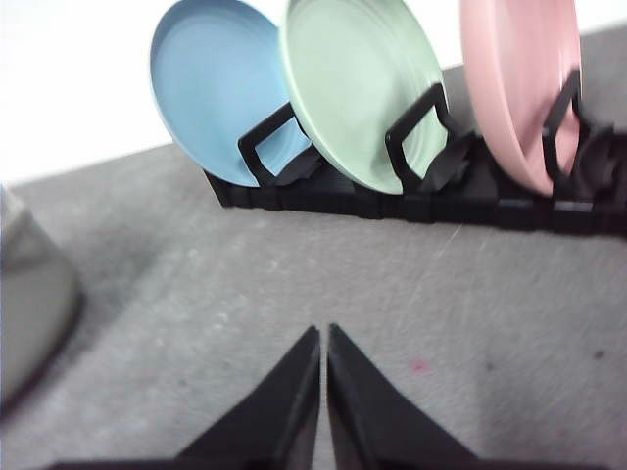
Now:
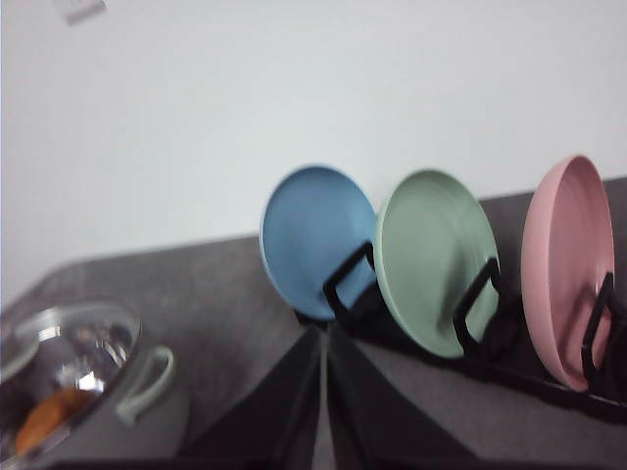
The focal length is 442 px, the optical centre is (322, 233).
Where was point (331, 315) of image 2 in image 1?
[253, 182]
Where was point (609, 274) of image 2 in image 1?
[575, 71]
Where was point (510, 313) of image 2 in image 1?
[462, 148]
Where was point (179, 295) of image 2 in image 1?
[93, 202]
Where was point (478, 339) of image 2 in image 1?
[421, 174]
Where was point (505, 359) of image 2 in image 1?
[454, 196]
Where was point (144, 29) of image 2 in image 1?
out of view
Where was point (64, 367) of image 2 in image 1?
out of view
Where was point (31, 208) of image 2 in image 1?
out of view
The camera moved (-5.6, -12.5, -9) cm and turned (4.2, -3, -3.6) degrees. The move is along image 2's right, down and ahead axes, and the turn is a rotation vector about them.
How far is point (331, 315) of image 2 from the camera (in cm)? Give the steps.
Match in image 1: (253, 182)
Lens distortion: small
With the camera's turn undone = (253, 182) rotated by (-4.2, 3, 3.6) degrees = (279, 211)
Disparity in y = 211 - 315 = -104 px
Pixels from centre = 211 - 233 = -22 px
Depth = (focal length * move down - pixels from centre * move ahead) / disparity = (442 * (-12.5) - (-22) * (-9)) / (-104) = (-5525 - 198) / (-104) = -5723 / (-104) = 55.0 cm
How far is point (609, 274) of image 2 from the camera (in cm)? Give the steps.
Match in image 1: (575, 71)
Lens distortion: small
With the camera's turn undone = (575, 71) rotated by (-4.2, 3, 3.6) degrees = (609, 119)
Disparity in y = 119 - 274 = -155 px
Pixels from centre = 119 - 233 = -114 px
Depth = (focal length * move down - pixels from centre * move ahead) / disparity = (442 * (-12.5) - (-114) * (-9)) / (-155) = (-5525 - 1026) / (-155) = -6551 / (-155) = 42.3 cm
